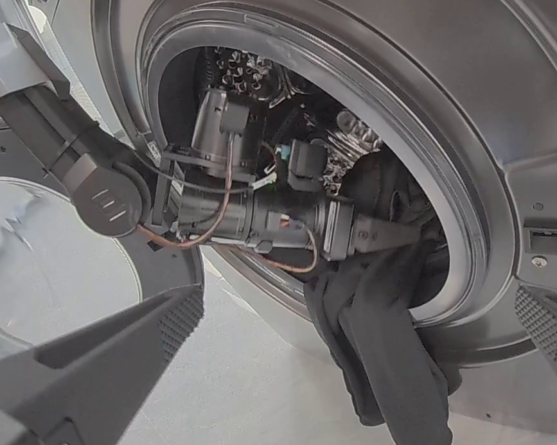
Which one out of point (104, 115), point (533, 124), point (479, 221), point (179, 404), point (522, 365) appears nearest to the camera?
point (533, 124)

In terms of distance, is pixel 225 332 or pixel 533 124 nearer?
pixel 533 124

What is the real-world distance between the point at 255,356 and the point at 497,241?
68.8 centimetres

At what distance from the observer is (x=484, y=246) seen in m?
0.159

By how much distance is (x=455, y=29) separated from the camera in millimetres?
88

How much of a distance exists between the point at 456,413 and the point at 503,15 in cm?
58.0

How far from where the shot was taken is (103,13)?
0.229m

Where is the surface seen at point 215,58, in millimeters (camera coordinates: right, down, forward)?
(-62, -144, 282)

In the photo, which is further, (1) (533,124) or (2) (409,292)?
(2) (409,292)

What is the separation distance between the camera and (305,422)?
596 millimetres

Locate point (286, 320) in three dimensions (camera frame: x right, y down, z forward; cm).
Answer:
(0.9, 15.8, 55.5)

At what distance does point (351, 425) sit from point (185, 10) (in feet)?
2.068

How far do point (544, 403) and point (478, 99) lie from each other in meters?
0.361

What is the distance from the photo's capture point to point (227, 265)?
512 millimetres

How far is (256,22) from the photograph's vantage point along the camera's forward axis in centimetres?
13.9

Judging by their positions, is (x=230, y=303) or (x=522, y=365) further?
(x=230, y=303)

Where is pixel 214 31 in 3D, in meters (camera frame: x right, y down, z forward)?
(-0.038, -0.100, 0.162)

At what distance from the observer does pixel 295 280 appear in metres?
0.398

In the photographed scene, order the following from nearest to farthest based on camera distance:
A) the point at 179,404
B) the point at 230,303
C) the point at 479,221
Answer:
the point at 479,221
the point at 179,404
the point at 230,303

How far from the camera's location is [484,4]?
0.074 metres

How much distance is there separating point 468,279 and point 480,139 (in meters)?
0.106

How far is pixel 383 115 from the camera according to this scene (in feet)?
0.450

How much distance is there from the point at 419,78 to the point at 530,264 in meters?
0.121
